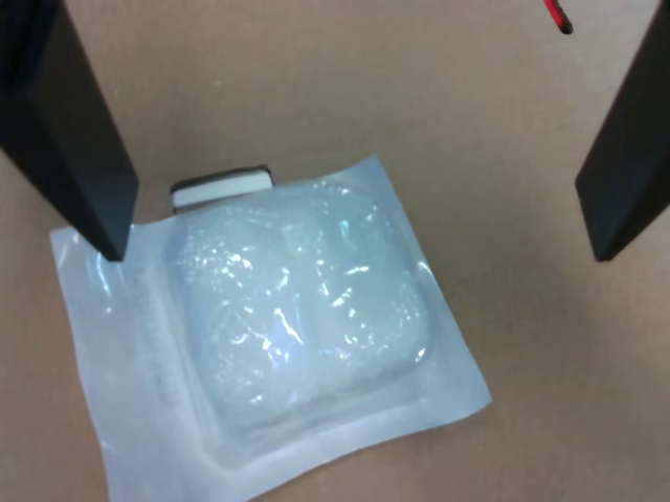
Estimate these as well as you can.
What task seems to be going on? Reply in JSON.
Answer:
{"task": "picking up a sealed clear plastic package"}
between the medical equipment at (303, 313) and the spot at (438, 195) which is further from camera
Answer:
The farther one is the spot at (438, 195).
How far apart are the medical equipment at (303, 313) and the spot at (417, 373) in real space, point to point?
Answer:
About 0.030 m, straight-line.
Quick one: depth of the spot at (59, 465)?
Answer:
The camera is 0.138 m from the spot at (59, 465).
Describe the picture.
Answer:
A shiny, clear plastic package with white contents lies on a tan surface between two dark gripper fingers, partly covering a white object with a dark edge.
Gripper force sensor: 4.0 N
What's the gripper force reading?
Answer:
The gripper force sensor reads 4.0 N.
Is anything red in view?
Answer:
Yes, there is a thin red item with a dark tip near the top right.
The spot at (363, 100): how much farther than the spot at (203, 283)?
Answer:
Something like 0.054 m.
